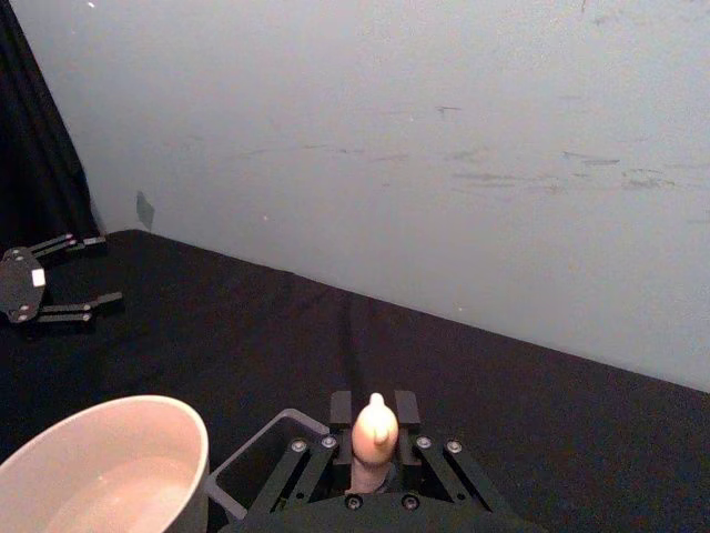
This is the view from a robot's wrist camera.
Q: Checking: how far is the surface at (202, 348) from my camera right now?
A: 18.6 in
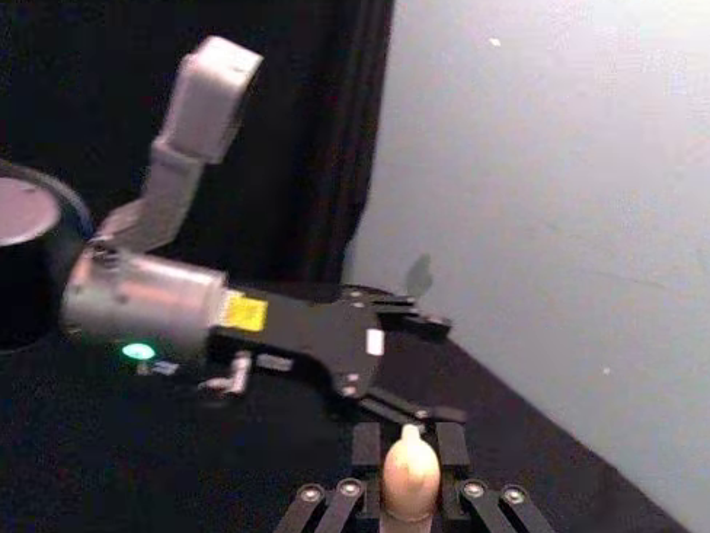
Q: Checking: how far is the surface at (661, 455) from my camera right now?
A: 18.4 in
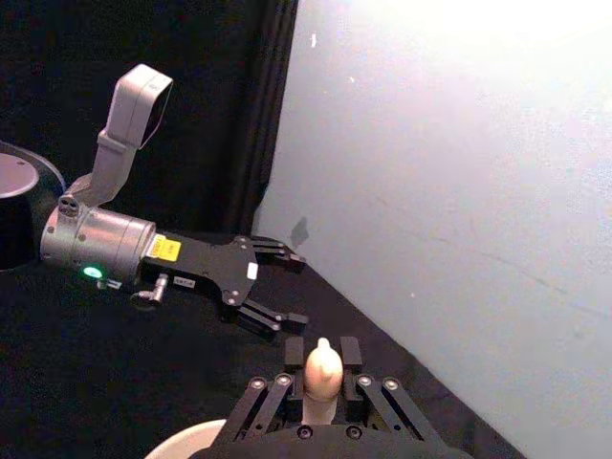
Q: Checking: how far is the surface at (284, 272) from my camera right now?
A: 28.0 in
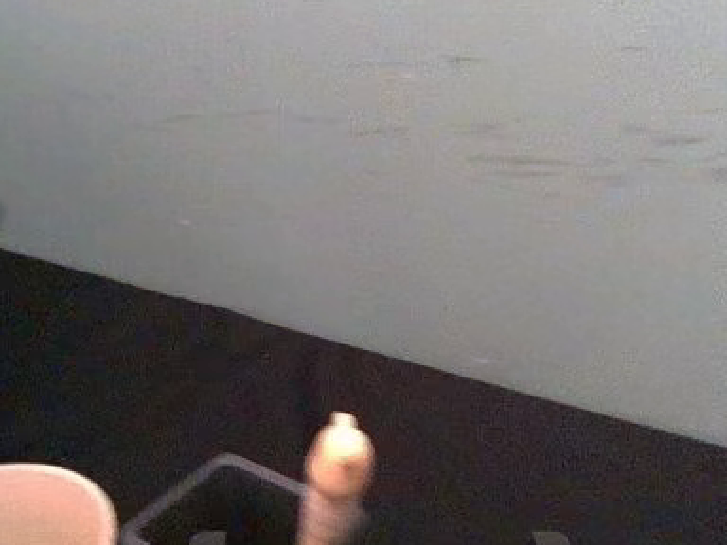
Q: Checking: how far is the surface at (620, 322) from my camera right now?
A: 18.2 in
